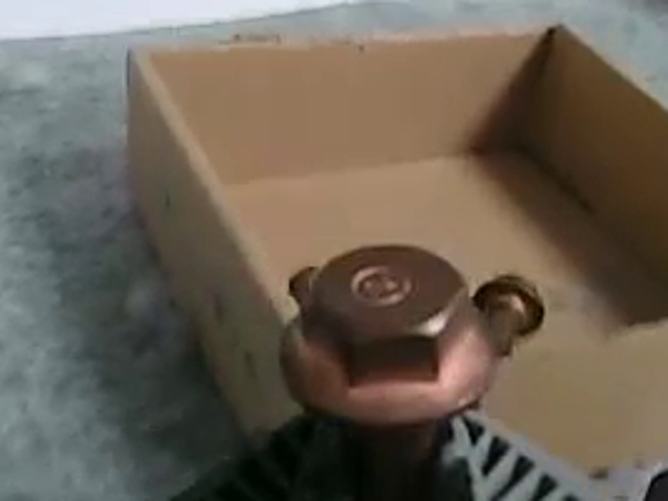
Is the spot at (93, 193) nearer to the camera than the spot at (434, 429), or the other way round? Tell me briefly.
The spot at (434, 429), by the look of it.
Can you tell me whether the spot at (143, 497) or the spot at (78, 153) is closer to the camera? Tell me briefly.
the spot at (143, 497)
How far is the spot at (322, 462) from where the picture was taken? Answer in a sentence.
It's roughly 11.6 cm from the lens.
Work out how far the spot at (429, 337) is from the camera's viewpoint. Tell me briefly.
10.7 cm, roughly.
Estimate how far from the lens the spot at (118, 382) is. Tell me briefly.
Maybe 29.1 cm.
